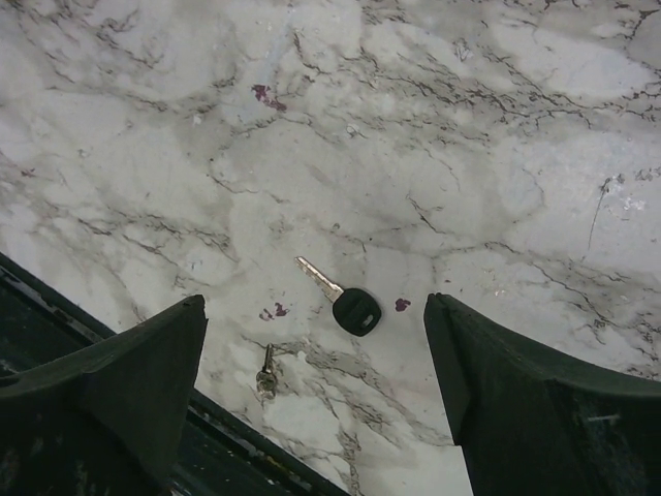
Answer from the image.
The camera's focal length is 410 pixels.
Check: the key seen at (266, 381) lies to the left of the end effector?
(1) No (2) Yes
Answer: (2) Yes
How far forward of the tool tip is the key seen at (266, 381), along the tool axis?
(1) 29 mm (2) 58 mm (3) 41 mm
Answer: (1) 29 mm
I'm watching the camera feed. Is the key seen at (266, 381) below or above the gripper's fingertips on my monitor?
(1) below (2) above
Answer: (1) below
